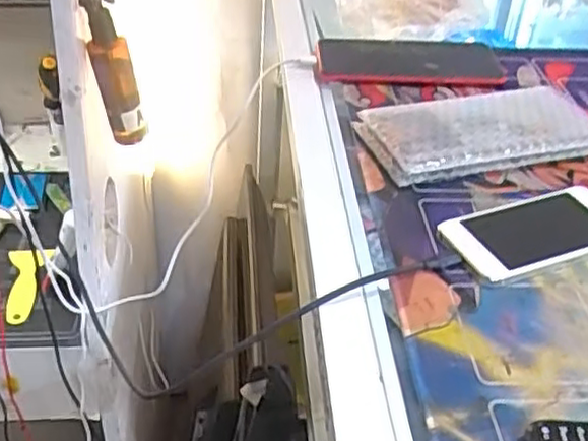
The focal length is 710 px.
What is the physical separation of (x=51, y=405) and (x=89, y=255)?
0.209m

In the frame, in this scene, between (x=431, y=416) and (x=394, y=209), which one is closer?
(x=431, y=416)

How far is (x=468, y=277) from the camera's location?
432 mm

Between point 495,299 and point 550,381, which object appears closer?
point 550,381

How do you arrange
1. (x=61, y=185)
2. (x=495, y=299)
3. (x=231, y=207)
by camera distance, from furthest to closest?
(x=231, y=207), (x=61, y=185), (x=495, y=299)

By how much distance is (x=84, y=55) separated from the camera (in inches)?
25.04

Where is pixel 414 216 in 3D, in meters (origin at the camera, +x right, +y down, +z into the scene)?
(0.080, -0.002, 0.473)

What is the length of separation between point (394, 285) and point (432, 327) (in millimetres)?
37

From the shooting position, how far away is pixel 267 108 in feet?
3.449

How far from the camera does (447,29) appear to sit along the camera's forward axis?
742mm

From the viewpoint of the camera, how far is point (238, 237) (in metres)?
1.228

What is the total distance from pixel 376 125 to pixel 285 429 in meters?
0.544

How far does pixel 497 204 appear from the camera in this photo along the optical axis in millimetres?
490

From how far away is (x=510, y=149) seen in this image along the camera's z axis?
525 mm

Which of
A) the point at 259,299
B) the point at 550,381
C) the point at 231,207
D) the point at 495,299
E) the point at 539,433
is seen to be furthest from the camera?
the point at 259,299

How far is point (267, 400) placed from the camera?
85.0cm

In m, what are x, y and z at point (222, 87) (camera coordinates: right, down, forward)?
(-0.104, -0.194, 1.030)

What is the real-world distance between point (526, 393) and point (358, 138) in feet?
0.802

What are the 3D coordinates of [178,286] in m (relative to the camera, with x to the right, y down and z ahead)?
(-0.214, 0.121, 1.299)

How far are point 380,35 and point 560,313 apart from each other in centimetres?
38.8

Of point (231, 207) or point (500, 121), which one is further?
point (231, 207)

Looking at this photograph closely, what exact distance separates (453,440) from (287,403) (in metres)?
0.566

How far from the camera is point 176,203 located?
121.6cm
